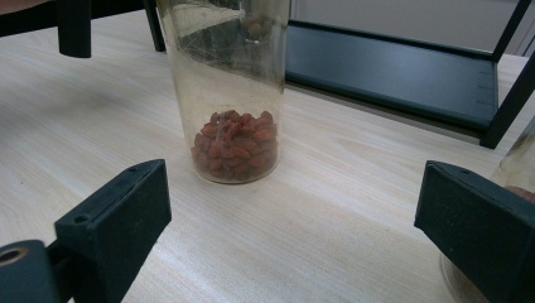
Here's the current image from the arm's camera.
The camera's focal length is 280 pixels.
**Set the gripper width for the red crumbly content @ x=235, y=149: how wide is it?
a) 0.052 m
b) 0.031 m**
a

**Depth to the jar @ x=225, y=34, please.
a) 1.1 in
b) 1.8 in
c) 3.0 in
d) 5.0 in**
d

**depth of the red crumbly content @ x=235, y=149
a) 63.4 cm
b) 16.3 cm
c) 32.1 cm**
b

